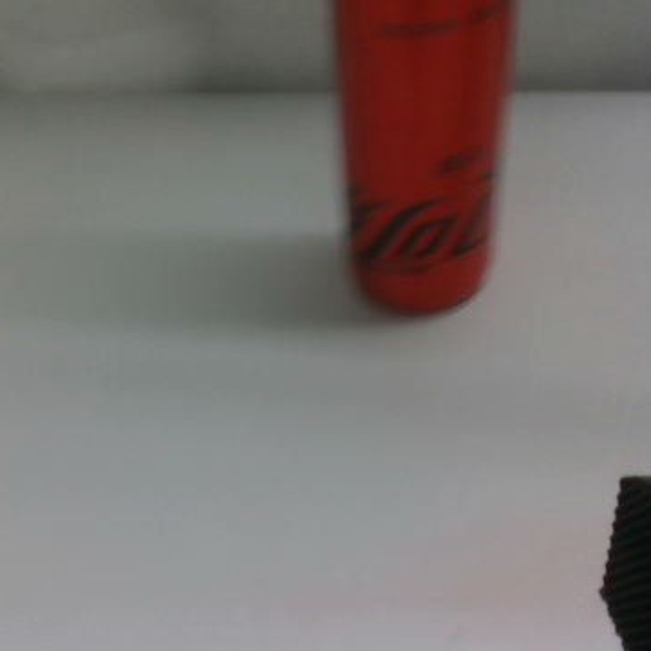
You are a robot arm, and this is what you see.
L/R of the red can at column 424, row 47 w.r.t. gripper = right
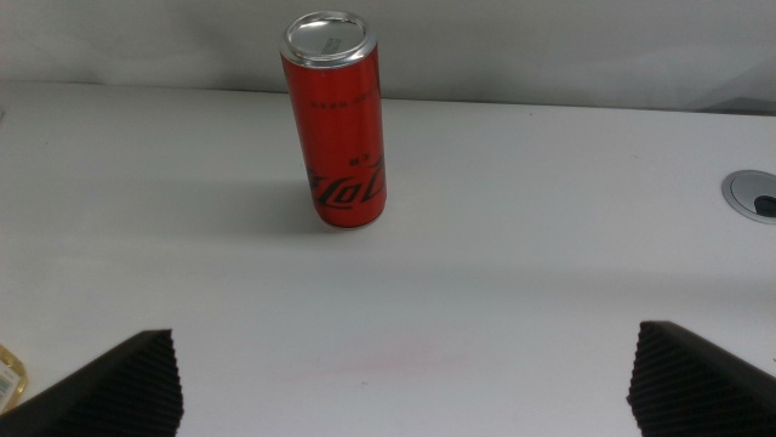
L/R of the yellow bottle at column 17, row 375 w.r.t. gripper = left
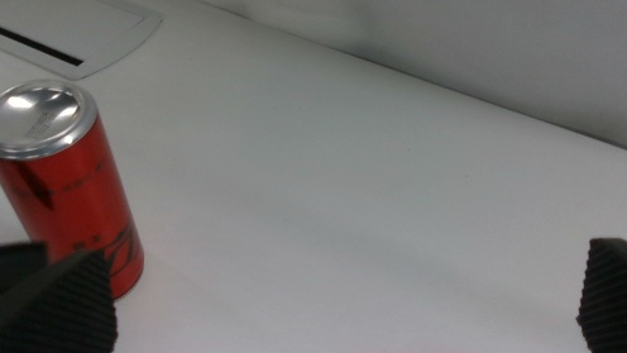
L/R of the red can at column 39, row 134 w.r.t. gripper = left
